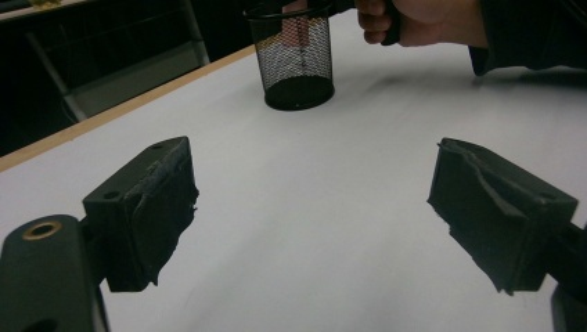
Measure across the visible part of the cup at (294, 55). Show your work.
True size ≈ 7.8 cm
Endpoints: (257, 60), (330, 52)
Apparent size = √((330 − 257)² + (60 − 52)²) = 73 px
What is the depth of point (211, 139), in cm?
30.7
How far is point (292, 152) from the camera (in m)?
0.268
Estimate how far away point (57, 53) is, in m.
1.370
